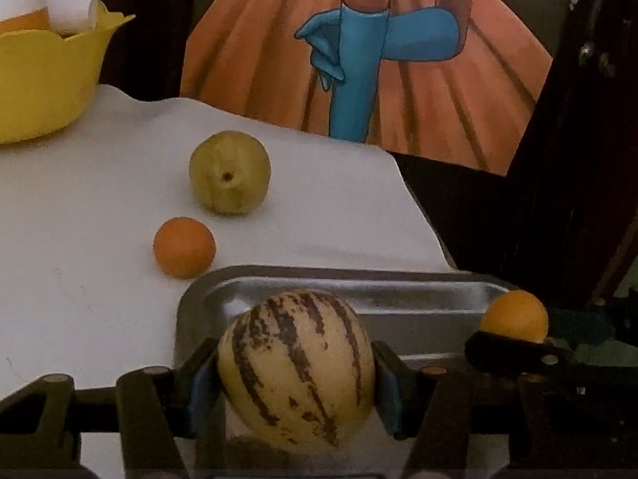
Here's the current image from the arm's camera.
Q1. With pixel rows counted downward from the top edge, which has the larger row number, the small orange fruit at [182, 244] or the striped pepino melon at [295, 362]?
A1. the striped pepino melon

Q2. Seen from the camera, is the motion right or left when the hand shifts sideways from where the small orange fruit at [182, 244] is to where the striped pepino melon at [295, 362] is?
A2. right

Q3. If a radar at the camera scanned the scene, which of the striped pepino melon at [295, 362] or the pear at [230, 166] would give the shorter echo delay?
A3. the striped pepino melon

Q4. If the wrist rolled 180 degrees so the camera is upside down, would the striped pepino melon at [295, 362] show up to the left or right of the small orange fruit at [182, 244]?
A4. left

